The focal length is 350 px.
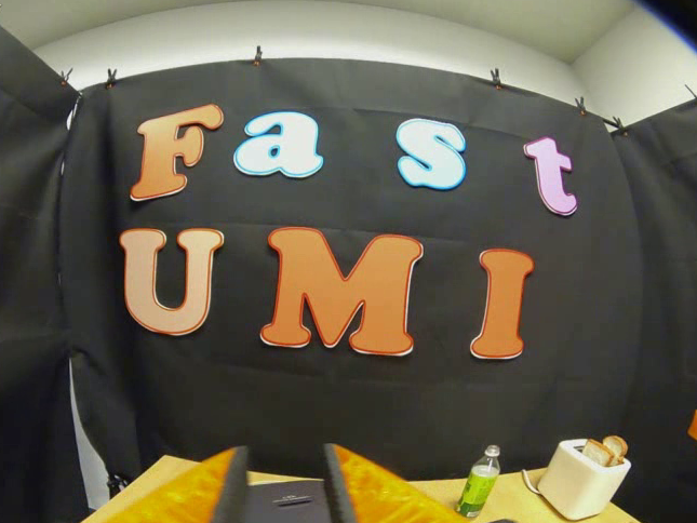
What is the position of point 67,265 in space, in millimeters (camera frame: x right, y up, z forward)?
(-823, 17, 779)

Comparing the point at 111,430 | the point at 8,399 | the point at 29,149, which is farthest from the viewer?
the point at 111,430

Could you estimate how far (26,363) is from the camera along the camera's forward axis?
22.16 inches

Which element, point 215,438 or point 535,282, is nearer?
point 215,438

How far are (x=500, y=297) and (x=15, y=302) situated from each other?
127.9 centimetres

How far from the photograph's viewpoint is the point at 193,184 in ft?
2.71

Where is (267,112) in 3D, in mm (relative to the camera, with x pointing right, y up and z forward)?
(-203, 480, 871)

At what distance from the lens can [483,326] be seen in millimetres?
830

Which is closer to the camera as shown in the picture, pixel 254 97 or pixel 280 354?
pixel 280 354

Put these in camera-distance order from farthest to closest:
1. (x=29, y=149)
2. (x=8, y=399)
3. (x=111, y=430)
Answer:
1. (x=111, y=430)
2. (x=29, y=149)
3. (x=8, y=399)

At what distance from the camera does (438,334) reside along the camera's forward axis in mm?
813

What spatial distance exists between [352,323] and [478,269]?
362 mm

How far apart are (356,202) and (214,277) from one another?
0.41 m

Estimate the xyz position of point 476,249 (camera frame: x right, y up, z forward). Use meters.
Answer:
(0.334, 0.044, 0.861)

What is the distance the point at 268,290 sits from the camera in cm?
79.4

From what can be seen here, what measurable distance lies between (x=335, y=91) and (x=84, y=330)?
109.3cm

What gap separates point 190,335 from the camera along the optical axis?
0.78m

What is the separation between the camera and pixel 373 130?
2.906 feet

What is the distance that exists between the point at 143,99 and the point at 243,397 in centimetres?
107.0

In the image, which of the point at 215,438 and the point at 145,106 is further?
the point at 145,106

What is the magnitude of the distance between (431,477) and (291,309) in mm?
650

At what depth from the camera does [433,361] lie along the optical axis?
801 millimetres

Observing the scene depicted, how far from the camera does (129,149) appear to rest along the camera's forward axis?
32.74 inches
